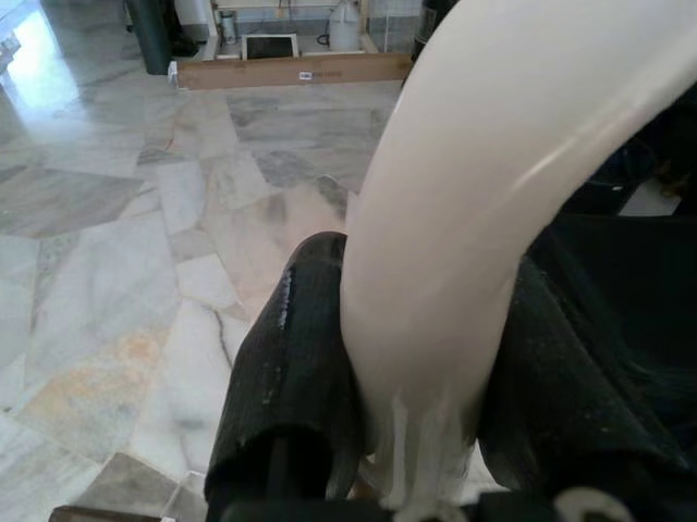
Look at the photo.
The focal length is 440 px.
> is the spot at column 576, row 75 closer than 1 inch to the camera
no
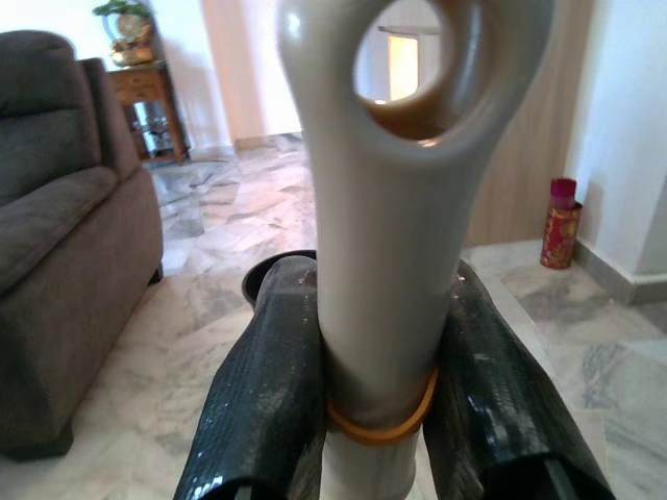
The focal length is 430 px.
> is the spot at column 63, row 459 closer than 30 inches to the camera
no
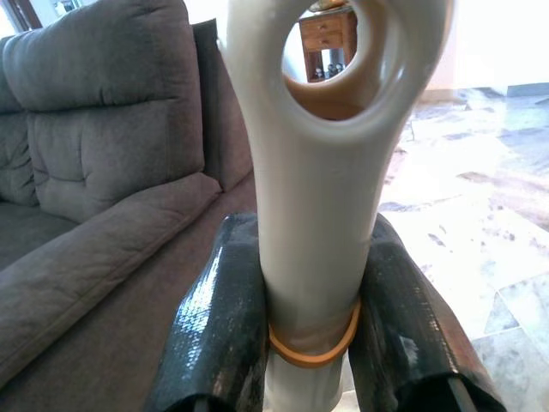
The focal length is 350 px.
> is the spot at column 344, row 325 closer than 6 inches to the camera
yes
